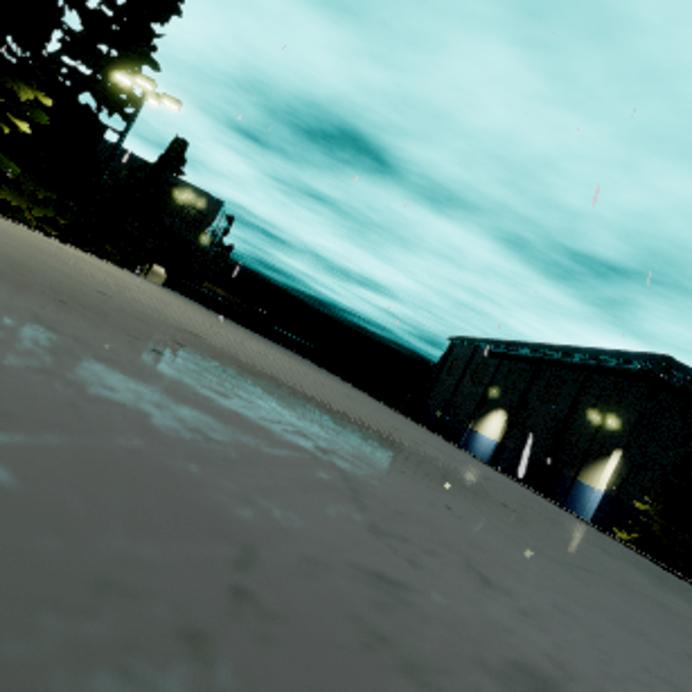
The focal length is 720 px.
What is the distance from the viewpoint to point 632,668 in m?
0.43

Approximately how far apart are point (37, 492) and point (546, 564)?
0.59m

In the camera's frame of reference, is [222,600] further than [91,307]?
No

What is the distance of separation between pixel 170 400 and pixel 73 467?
0.27 metres

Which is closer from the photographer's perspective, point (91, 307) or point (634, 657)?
point (634, 657)

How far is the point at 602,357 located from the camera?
60368mm

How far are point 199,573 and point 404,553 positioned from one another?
212 mm

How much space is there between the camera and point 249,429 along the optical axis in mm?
586

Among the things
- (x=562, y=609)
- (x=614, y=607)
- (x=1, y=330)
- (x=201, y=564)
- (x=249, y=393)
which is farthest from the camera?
(x=249, y=393)

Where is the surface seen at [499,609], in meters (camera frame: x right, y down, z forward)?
(0.08, 0.14, 0.40)

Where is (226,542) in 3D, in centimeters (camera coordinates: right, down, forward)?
(-4, 7, 27)

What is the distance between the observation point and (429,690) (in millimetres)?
230

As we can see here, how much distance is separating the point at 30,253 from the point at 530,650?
1.39 meters

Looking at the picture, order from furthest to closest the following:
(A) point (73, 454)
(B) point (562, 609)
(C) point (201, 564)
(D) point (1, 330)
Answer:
(B) point (562, 609), (D) point (1, 330), (A) point (73, 454), (C) point (201, 564)

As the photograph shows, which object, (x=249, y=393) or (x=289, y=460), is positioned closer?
(x=289, y=460)

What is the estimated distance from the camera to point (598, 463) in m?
55.4

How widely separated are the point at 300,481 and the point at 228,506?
0.16 m

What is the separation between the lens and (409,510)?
1.96ft

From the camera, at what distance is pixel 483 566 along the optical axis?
0.51 meters

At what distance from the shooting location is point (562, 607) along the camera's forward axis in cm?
51

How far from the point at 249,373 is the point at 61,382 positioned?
86 cm

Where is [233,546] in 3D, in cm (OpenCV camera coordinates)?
(-4, 7, 27)

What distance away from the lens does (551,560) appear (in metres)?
0.77
